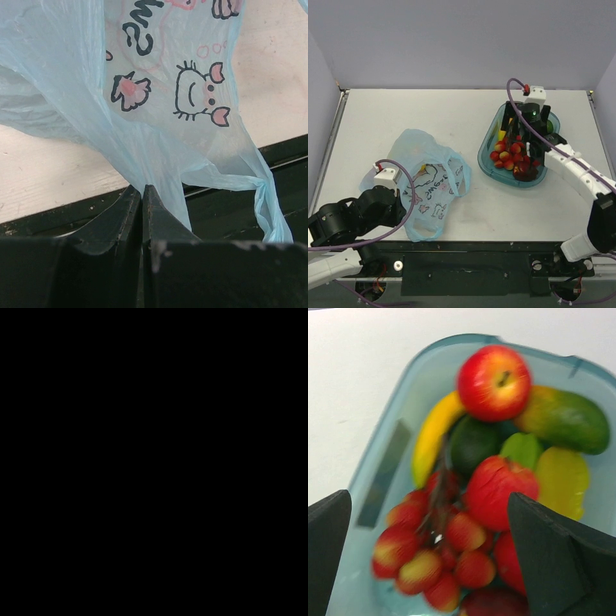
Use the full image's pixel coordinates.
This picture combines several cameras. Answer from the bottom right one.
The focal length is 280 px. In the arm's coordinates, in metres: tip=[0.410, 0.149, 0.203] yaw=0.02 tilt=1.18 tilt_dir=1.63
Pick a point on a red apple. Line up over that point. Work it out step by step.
Red apple: at (493, 382)
Spot straight below the gripper: (445, 522)
Offset right in the picture ≈ 0.053 m
Offset up in the picture ≈ 0.130 m
Picture right, in the arm's axes = (cos(yaw), sin(yaw)) = (cos(0.02), sin(0.02)) = (1.000, 0.020)
Picture up, in the arm's axes = (-sin(yaw), cos(yaw)) = (-0.020, 1.000)
Move = offset right * picture right + offset up * picture up = 0.053 * (1.000, 0.020) + 0.130 * (-0.020, 1.000) = (0.050, 0.131) m
Target = tip + move = (0.410, 0.149) + (0.050, 0.131) = (0.460, 0.280) m
Distance to move = sqrt(0.050^2 + 0.131^2) = 0.140 m
Lined up before moving (within 0.02 m)? 0.140 >= 0.02, so no
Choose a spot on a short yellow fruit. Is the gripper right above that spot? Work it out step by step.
Short yellow fruit: at (434, 434)
Spot straight below the gripper: (445, 522)
Offset right in the picture ≈ -0.014 m
Offset up in the picture ≈ 0.106 m
Picture right, in the arm's axes = (cos(yaw), sin(yaw)) = (cos(0.02), sin(0.02)) = (1.000, 0.020)
Picture up, in the arm's axes = (-sin(yaw), cos(yaw)) = (-0.020, 1.000)
Move = offset right * picture right + offset up * picture up = -0.014 * (1.000, 0.020) + 0.106 * (-0.020, 1.000) = (-0.016, 0.106) m
Target = tip + move = (0.410, 0.149) + (-0.016, 0.106) = (0.394, 0.255) m
Distance to move = sqrt((-0.016)^2 + 0.106^2) = 0.107 m
Lined up (within 0.02 m)? 0.107 >= 0.02, so no
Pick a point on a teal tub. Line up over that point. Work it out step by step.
Teal tub: at (446, 343)
Spot straight below the gripper: (445, 522)
Offset right in the picture ≈ 0.006 m
Offset up in the picture ≈ 0.200 m
Picture right, in the arm's axes = (cos(yaw), sin(yaw)) = (cos(0.02), sin(0.02)) = (1.000, 0.020)
Picture up, in the arm's axes = (-sin(yaw), cos(yaw)) = (-0.020, 1.000)
Move = offset right * picture right + offset up * picture up = 0.006 * (1.000, 0.020) + 0.200 * (-0.020, 1.000) = (0.002, 0.200) m
Target = tip + move = (0.410, 0.149) + (0.002, 0.200) = (0.412, 0.349) m
Distance to move = sqrt(0.002^2 + 0.200^2) = 0.200 m
Lined up before moving (within 0.02 m)? 0.200 >= 0.02, so no
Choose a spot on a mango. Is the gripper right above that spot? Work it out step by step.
Mango: at (562, 417)
Spot straight below the gripper: (445, 522)
Offset right in the picture ≈ 0.124 m
Offset up in the picture ≈ 0.103 m
Picture right, in the arm's axes = (cos(yaw), sin(yaw)) = (cos(0.02), sin(0.02)) = (1.000, 0.020)
Picture up, in the arm's axes = (-sin(yaw), cos(yaw)) = (-0.020, 1.000)
Move = offset right * picture right + offset up * picture up = 0.124 * (1.000, 0.020) + 0.103 * (-0.020, 1.000) = (0.122, 0.105) m
Target = tip + move = (0.410, 0.149) + (0.122, 0.105) = (0.532, 0.254) m
Distance to move = sqrt(0.122^2 + 0.105^2) = 0.161 m
Lined up (within 0.02 m)? 0.161 >= 0.02, so no
